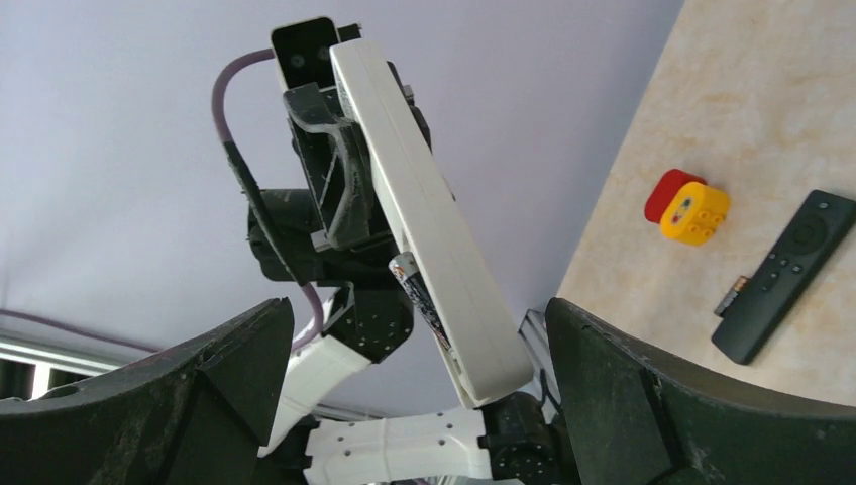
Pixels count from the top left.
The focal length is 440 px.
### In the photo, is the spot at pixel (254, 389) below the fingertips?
yes

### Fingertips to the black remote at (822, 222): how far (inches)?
about 13.9in

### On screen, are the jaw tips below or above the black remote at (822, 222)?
below

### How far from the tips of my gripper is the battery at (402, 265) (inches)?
about 0.6in

